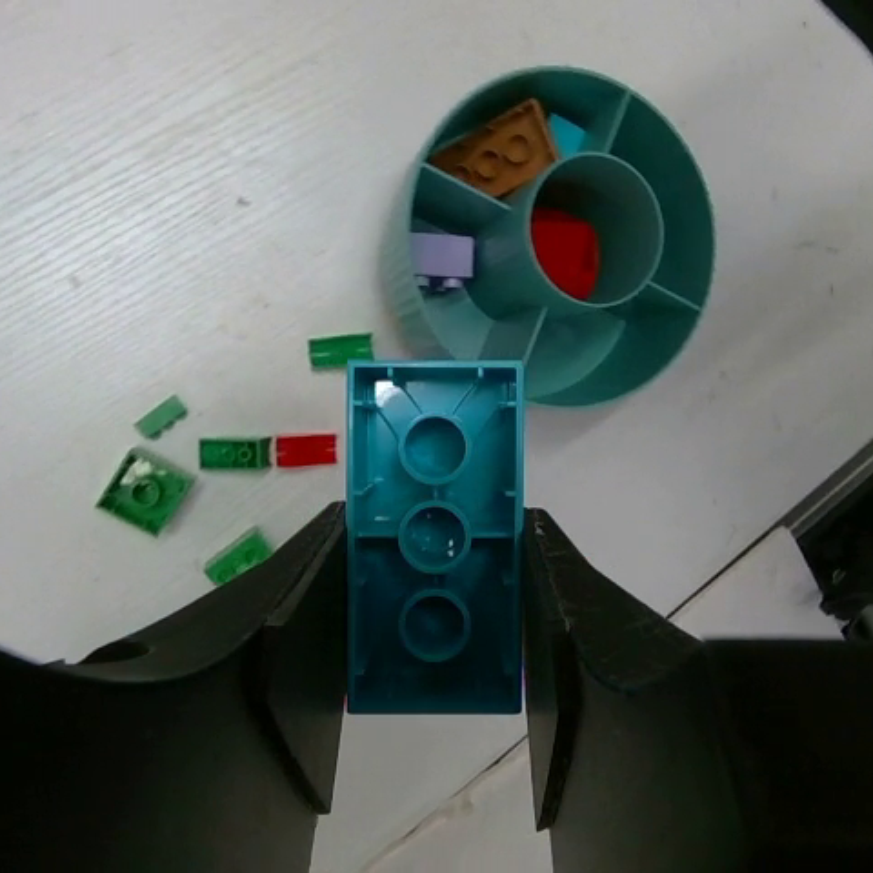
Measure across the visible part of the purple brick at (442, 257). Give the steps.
Physical size ~ 2.3 cm
Opposite edges: (442, 233), (442, 284)
Apparent size = 284 - 233 = 51 px
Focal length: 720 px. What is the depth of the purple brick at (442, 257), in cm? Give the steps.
Depth = focal length * physical size / apparent size = 720 * 2.3 / 51 = 32.5 cm
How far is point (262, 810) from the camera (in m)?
0.078
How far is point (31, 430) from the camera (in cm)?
34.4
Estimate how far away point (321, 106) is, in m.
0.369
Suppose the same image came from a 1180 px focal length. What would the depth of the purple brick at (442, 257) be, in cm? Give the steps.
Depth = focal length * physical size / apparent size = 1180 * 2.3 / 51 = 53.2 cm
